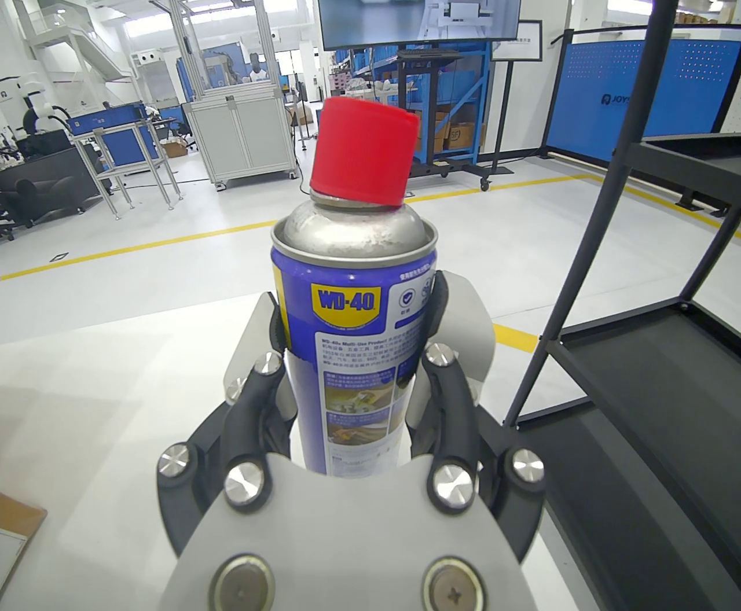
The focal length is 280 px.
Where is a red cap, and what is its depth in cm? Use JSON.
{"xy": [366, 143], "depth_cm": 7.7}
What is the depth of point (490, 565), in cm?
4.7
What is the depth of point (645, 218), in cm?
170.9
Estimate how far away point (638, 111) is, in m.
0.272
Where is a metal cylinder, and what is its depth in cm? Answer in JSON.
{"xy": [354, 268], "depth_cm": 8.0}
